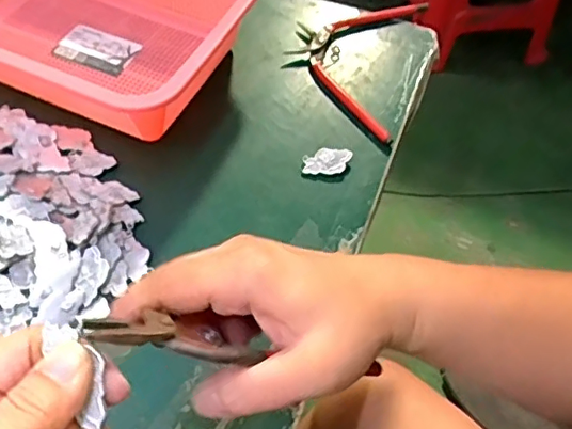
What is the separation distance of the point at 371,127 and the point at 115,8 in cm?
27.3

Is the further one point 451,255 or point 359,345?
point 451,255

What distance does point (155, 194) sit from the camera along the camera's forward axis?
440 mm

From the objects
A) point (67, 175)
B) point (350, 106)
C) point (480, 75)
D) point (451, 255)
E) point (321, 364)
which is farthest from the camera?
point (480, 75)

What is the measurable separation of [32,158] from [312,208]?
0.687ft

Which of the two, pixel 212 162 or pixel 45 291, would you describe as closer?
pixel 45 291

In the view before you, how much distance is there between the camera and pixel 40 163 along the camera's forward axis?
1.443ft

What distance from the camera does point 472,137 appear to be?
138.8cm

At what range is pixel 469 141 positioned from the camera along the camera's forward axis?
1.39 meters

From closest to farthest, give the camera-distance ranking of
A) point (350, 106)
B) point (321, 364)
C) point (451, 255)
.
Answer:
point (321, 364)
point (350, 106)
point (451, 255)

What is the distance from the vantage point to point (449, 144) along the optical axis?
1.41 meters

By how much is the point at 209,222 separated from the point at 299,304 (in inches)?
8.01

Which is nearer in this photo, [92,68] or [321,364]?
[321,364]

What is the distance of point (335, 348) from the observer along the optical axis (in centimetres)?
24.0

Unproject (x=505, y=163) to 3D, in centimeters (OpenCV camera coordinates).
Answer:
(49.2, -11.4, 134.0)

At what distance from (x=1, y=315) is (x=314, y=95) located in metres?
0.29

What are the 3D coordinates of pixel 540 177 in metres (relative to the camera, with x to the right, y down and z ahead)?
(0.543, -0.078, 1.273)

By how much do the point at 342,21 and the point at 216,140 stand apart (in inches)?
6.74

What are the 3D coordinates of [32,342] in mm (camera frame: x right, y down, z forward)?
(-88, 44, 208)

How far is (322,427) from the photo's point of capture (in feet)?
2.15

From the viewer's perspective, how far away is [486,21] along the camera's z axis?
1.48 metres

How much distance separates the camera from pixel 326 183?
451 mm

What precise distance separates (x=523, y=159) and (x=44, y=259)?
1152 mm
